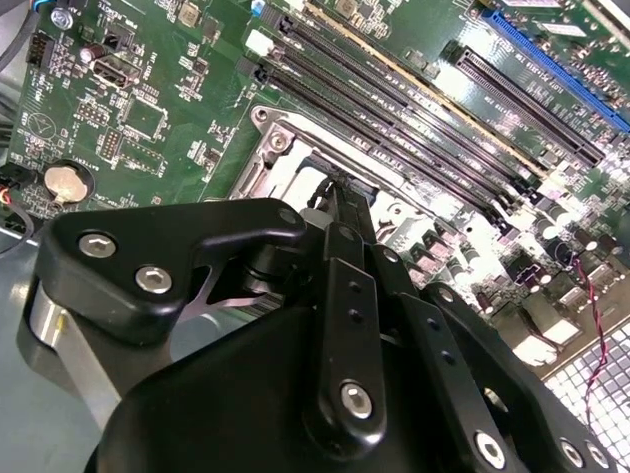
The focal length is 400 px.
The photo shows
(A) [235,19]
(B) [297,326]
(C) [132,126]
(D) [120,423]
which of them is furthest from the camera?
(C) [132,126]

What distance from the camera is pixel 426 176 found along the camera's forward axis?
0.645 ft

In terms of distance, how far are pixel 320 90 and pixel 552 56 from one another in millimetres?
94

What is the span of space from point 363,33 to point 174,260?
5.24 inches

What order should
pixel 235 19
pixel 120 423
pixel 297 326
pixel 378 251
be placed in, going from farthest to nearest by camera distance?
pixel 235 19 → pixel 378 251 → pixel 297 326 → pixel 120 423

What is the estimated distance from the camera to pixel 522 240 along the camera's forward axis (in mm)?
223

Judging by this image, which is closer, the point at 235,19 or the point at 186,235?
the point at 186,235

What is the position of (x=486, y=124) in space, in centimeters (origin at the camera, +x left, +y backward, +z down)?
(-8.1, -18.7, -5.3)

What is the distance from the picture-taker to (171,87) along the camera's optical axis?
6.90 inches

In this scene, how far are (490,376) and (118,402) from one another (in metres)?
0.082

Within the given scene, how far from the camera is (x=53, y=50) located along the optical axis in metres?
0.166

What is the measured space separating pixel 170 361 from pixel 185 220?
1.29 inches

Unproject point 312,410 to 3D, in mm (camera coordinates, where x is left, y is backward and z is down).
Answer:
(0, -62, 27)

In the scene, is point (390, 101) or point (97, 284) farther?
point (390, 101)

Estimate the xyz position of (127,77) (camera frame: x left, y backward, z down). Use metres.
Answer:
(0.078, -0.163, -0.066)

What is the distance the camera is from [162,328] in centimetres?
7.2

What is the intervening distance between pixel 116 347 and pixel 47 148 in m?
0.165

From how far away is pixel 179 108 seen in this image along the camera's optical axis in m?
0.181

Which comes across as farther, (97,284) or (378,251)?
(378,251)

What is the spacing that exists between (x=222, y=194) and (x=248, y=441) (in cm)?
16.0

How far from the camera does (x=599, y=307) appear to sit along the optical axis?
0.221 m

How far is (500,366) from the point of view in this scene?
0.317ft

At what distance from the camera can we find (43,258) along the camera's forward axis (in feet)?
0.231
